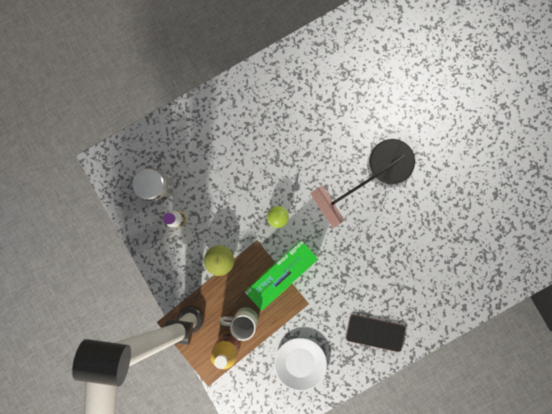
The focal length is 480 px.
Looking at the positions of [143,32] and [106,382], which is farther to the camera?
[143,32]

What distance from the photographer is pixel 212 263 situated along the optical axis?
1275mm

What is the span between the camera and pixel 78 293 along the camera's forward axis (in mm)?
2302

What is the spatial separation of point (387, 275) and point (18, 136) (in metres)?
1.934

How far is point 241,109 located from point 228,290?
0.518 m

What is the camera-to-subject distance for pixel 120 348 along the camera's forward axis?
25.47 inches

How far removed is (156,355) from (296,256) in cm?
132.4

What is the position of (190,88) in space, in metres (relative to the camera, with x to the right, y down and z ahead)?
(-0.416, -0.577, 2.322)

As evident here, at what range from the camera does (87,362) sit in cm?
63.1

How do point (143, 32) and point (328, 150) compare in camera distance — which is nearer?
point (328, 150)

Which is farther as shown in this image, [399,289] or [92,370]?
[399,289]

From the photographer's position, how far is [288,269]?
1.275m

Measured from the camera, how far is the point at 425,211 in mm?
1345

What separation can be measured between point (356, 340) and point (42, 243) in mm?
1689

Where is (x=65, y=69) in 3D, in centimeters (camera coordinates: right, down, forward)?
(-103.5, -67.6, 233.5)

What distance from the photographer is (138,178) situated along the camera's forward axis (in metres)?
1.250

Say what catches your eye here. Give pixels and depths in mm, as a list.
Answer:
- box [281,274]: 1275 mm
- mug [242,323]: 1340 mm
- jar [152,185]: 1249 mm
- plate [300,364]: 1334 mm

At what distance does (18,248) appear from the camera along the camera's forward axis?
7.591ft
